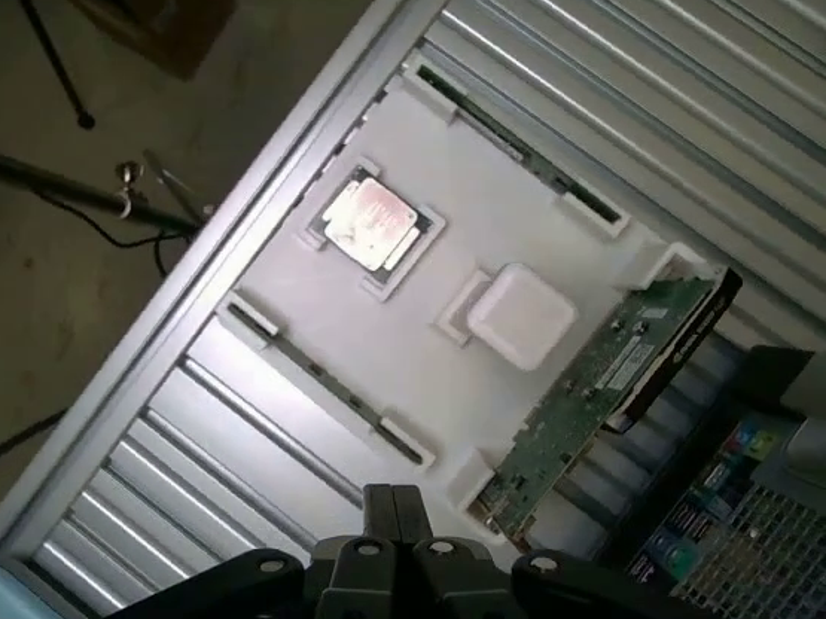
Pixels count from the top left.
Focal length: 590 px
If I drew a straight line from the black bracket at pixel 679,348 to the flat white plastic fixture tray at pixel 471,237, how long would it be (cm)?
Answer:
12.3 centimetres
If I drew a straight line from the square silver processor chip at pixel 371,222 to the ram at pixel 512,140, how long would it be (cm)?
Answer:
8.8 centimetres
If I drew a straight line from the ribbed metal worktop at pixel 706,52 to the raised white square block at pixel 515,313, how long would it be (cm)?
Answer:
25.6 centimetres
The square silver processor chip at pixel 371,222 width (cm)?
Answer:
5.3 centimetres
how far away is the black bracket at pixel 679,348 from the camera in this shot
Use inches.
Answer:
10.1 inches
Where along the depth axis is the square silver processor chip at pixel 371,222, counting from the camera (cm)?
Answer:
32.8 centimetres
